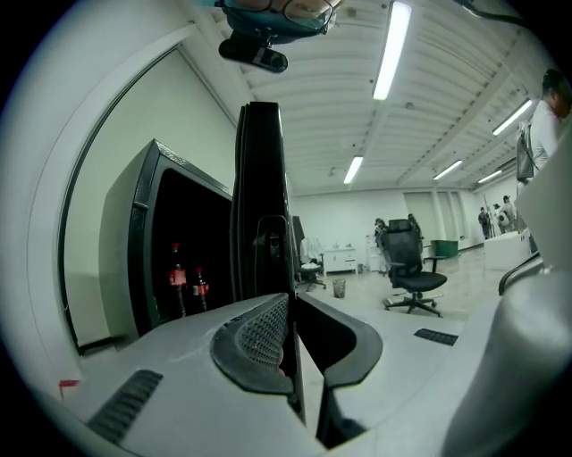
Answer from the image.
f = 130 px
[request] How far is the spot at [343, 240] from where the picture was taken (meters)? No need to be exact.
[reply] 4.3
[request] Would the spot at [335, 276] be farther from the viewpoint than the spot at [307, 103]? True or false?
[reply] True.
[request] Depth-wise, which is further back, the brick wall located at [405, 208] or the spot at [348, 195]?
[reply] Not visible.
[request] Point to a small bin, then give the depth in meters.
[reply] [338, 287], 2.2 meters
